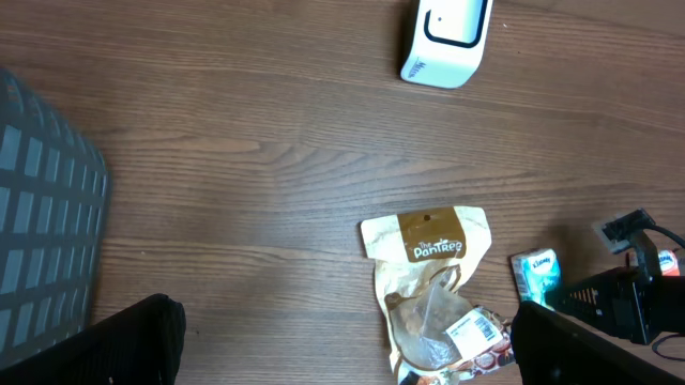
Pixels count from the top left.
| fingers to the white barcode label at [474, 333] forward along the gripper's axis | 19.5 centimetres |
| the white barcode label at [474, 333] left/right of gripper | Right |
